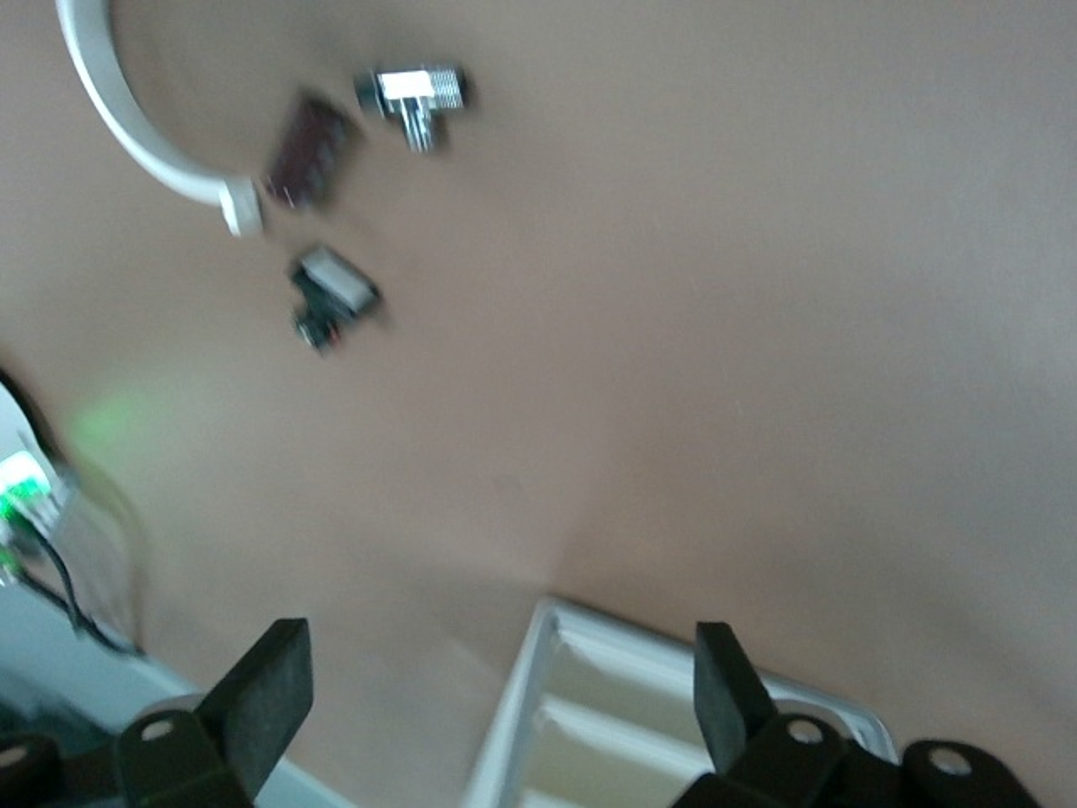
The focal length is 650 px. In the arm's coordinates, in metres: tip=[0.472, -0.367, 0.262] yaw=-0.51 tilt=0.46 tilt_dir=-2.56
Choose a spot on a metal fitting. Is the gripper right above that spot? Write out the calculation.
Metal fitting: at (418, 95)
Spot straight below the gripper: (621, 307)
Offset right in the picture ≈ -0.110 m
Offset up in the picture ≈ 0.118 m
Picture right, in the arm's axes = (cos(yaw), sin(yaw)) = (cos(-0.51), sin(-0.51)) = (0.873, -0.488)
Picture up, in the arm's axes = (-sin(yaw), cos(yaw)) = (0.488, 0.873)
Move = offset right × picture right + offset up × picture up = -0.110 × (0.873, -0.488) + 0.118 × (0.488, 0.873) = (-0.038, 0.157) m
Goal = tip + move = (0.472, -0.367) + (-0.038, 0.157) = (0.434, -0.210) m
Distance to move = √((-0.038)² + 0.157²) = 0.162 m
Lined up (within 0.02 m)? 0.162 ≥ 0.02, so no
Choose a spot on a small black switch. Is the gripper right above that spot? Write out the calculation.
Small black switch: at (332, 297)
Spot straight below the gripper: (621, 307)
Offset right in the picture ≈ -0.176 m
Offset up in the picture ≈ 0.007 m
Picture right, in the arm's axes = (cos(yaw), sin(yaw)) = (cos(-0.51), sin(-0.51)) = (0.873, -0.488)
Picture up, in the arm's axes = (-sin(yaw), cos(yaw)) = (0.488, 0.873)
Move = offset right × picture right + offset up × picture up = -0.176 × (0.873, -0.488) + 0.007 × (0.488, 0.873) = (-0.150, 0.092) m
Goal = tip + move = (0.472, -0.367) + (-0.150, 0.092) = (0.322, -0.275) m
Distance to move = √((-0.150)² + 0.092²) = 0.176 m
Lined up (within 0.02 m)? 0.176 ≥ 0.02, so no
